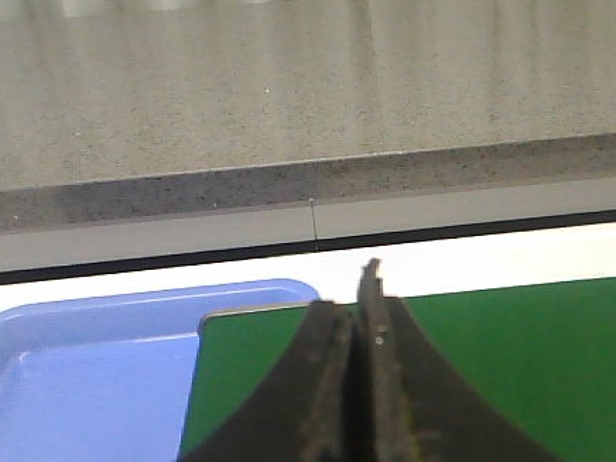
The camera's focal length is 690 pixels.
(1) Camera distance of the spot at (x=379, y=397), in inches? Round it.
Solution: About 4 in.
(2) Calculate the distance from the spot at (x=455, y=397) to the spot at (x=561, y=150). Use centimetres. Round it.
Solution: About 56 cm.
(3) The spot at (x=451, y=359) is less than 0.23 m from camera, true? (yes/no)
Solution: No.
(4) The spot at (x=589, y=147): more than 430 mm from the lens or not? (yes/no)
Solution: Yes.
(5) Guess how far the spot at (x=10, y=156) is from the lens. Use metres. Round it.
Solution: About 0.66 m.
